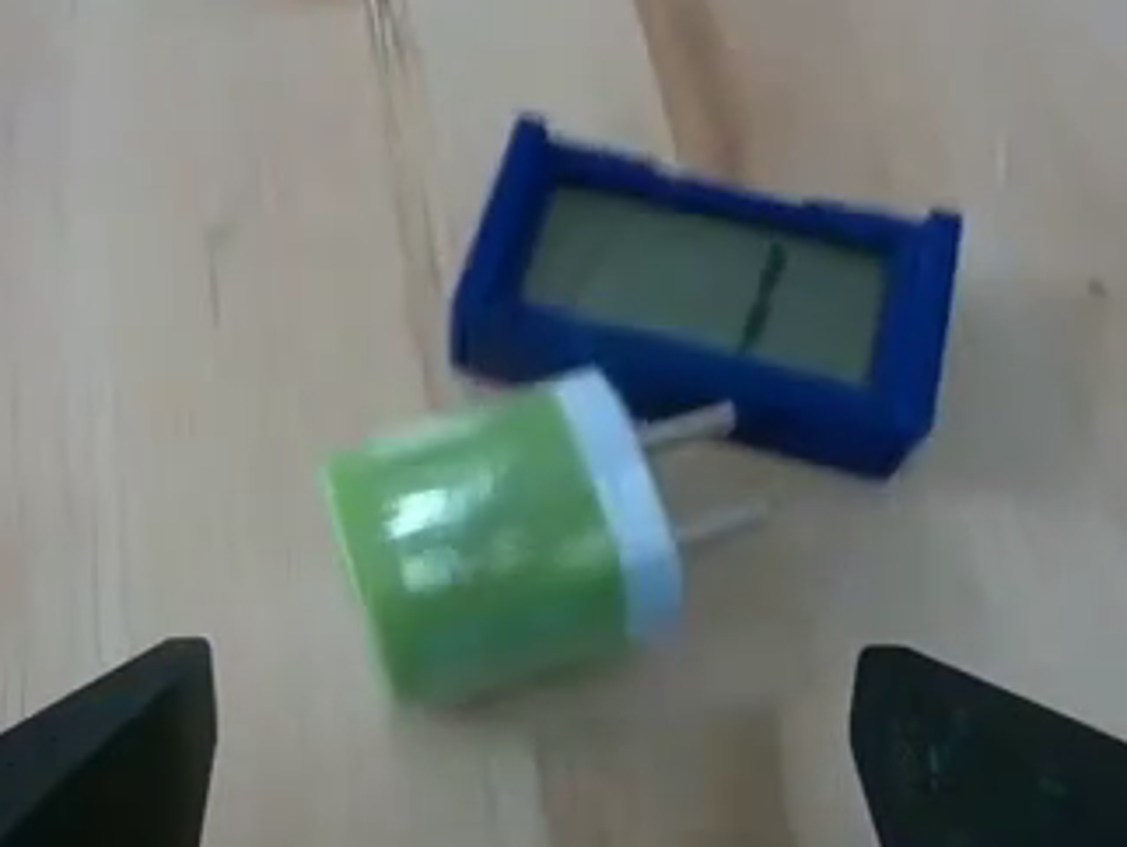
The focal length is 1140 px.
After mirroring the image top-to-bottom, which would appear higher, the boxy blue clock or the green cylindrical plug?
the green cylindrical plug
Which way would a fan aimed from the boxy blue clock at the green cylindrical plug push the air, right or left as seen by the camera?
left
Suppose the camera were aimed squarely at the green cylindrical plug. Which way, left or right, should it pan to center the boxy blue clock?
right
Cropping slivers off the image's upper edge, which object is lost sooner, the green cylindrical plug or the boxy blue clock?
the boxy blue clock
